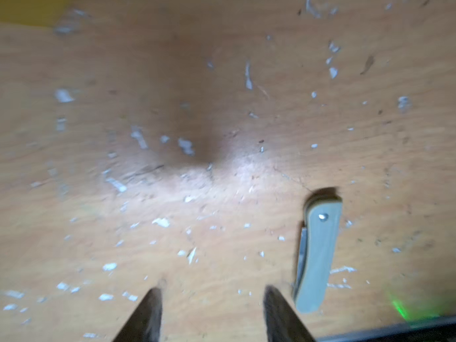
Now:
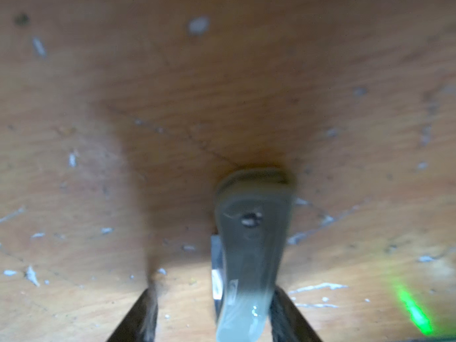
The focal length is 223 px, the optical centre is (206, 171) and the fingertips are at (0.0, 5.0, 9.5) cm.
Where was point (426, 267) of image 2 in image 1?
[396, 256]
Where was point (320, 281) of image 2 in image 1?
[342, 265]
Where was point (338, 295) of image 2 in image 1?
[351, 277]
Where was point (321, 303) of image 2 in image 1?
[342, 284]
